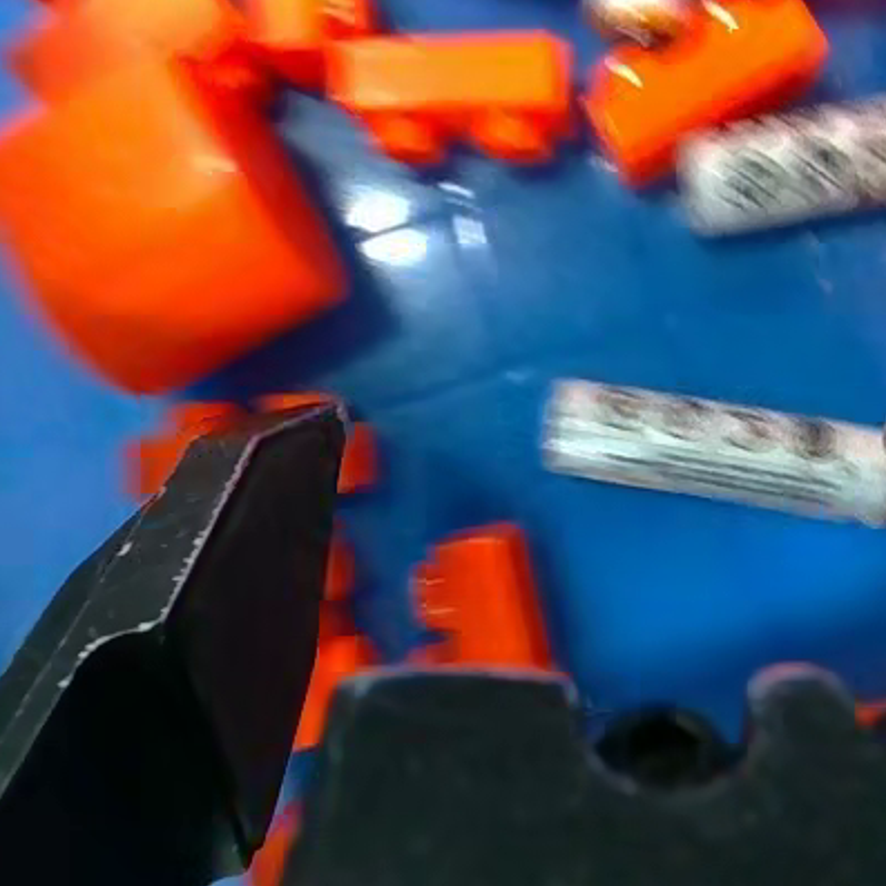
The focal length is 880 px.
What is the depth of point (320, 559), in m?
0.094
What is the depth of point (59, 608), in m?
0.062
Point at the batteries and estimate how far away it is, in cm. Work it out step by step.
Position in the image: (724, 449)
Edge pixels: (715, 498), (730, 405)
Span in pixels = sqrt((730 - 715)^2 + (498 - 405)^2) = 94 px
Physical span ≈ 1.3 cm
Distance = focal length * physical span / span in pixels = 880 * 1.3 / 94 = 12.2 cm
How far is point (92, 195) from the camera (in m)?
0.103
